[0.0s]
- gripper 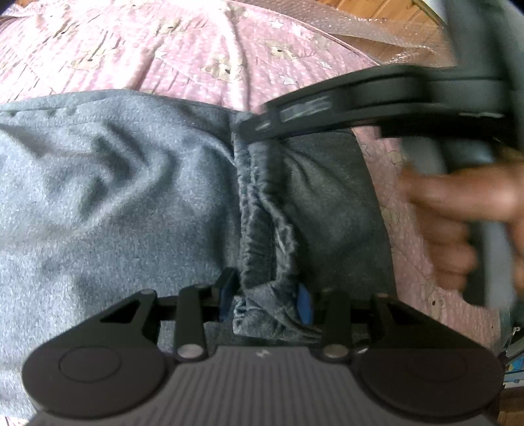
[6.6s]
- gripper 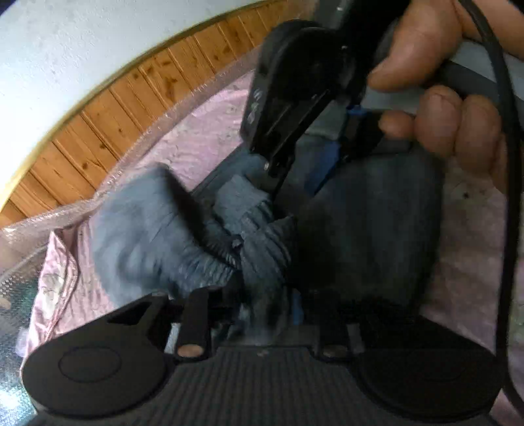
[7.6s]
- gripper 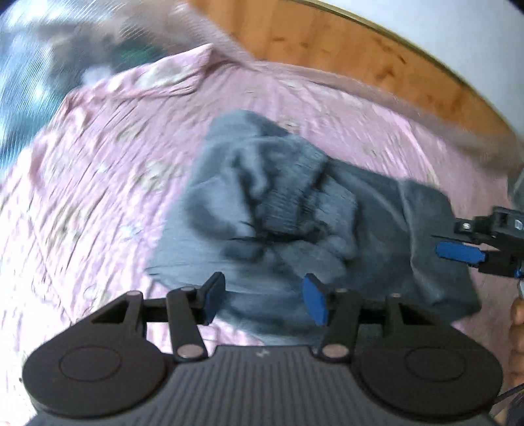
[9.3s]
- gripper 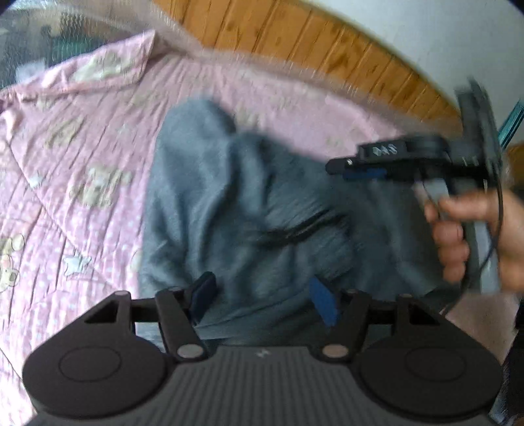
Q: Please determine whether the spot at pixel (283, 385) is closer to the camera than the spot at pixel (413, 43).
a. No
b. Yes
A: b
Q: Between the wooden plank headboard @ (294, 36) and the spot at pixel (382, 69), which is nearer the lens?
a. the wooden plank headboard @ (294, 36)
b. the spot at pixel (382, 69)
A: a
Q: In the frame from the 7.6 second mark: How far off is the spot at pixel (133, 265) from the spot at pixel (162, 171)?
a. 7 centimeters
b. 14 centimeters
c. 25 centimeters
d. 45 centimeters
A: b
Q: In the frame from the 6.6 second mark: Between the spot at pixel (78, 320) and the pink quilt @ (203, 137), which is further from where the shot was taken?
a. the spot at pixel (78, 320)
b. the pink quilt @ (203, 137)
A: b
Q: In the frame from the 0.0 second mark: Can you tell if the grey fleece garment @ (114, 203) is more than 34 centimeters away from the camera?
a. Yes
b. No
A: b
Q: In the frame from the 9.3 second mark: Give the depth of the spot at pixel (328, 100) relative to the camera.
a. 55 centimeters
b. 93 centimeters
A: a
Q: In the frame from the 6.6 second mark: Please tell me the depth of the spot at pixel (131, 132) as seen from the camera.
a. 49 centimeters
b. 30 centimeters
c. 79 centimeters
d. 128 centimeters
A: a
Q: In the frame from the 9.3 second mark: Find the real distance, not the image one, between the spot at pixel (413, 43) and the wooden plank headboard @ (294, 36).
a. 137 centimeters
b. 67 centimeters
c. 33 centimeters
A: c
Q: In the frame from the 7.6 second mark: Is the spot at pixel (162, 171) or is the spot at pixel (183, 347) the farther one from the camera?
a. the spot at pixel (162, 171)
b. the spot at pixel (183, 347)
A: a
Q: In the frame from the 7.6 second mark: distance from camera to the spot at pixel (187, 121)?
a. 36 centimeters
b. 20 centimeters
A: a
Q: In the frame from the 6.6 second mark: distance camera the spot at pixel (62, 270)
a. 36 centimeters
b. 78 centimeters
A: a
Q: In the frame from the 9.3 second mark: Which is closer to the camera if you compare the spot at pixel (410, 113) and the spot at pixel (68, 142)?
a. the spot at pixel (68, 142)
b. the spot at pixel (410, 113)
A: a
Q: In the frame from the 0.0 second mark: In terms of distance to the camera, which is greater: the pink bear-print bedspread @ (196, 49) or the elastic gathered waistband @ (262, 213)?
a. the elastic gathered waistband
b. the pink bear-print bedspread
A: b
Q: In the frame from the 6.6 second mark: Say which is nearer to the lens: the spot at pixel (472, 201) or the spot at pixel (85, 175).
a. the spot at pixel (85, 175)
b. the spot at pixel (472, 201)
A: b
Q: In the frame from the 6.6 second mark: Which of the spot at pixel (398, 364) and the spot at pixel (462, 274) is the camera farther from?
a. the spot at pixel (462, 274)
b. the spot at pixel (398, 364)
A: a
